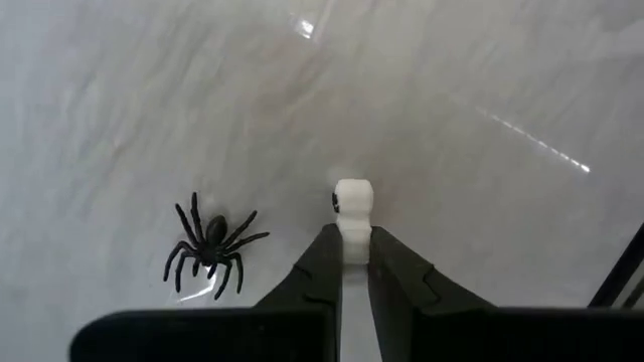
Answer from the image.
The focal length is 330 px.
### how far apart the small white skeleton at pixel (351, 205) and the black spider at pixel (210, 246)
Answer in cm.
About 4.6 centimetres.

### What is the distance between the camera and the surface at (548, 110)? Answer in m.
Roughly 0.113 metres from the viewpoint.

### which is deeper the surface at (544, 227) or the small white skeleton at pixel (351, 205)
The surface at (544, 227) is further.

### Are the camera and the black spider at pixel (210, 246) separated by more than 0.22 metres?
No.

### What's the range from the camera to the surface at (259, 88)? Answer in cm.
About 9.1 centimetres.

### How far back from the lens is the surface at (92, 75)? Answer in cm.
The camera is 8.2 centimetres from the surface at (92, 75).

